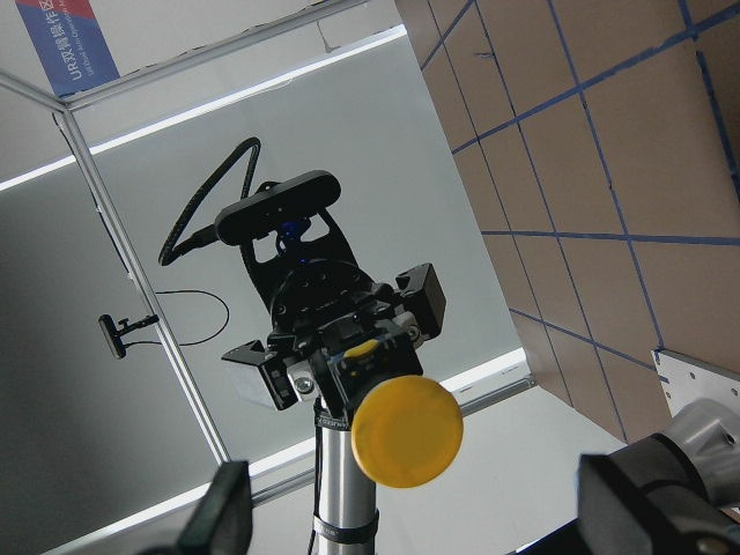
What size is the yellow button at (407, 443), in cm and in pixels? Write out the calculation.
Actual size ≈ 3.7 cm
Edge pixels: (407, 376), (407, 487)
Size in the image = 487 - 376 = 111 px
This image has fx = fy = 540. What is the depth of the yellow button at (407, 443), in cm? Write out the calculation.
Depth = focal length * actual size / size in the image = 540 * 3.7 / 111 = 18.0 cm
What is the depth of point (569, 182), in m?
0.938
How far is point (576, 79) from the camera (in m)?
0.798
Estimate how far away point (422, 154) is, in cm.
248.9
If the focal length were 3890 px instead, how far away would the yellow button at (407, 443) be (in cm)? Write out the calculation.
Depth = focal length * actual size / size in the image = 3890 * 3.7 / 111 = 129.7 cm
